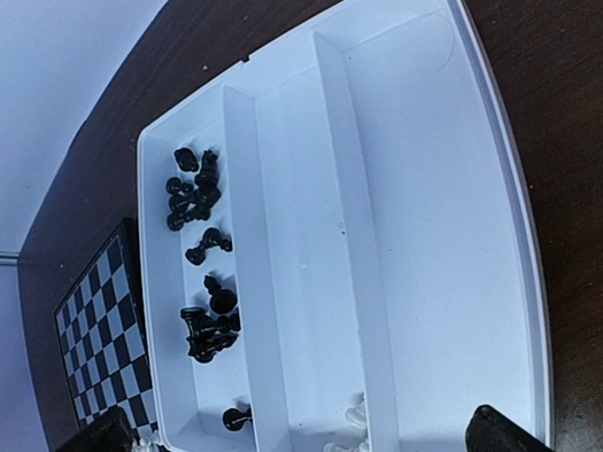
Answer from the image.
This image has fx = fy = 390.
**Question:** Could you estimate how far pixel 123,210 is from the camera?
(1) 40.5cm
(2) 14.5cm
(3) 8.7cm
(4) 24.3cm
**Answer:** (1)

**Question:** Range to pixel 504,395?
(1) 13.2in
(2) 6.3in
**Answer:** (2)

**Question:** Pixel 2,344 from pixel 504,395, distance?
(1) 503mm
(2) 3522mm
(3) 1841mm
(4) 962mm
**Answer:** (4)

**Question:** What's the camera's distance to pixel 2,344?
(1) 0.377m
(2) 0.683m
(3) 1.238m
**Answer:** (2)

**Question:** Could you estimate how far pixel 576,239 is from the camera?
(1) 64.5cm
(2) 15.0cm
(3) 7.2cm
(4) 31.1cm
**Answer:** (2)

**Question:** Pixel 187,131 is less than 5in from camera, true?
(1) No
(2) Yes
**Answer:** (1)

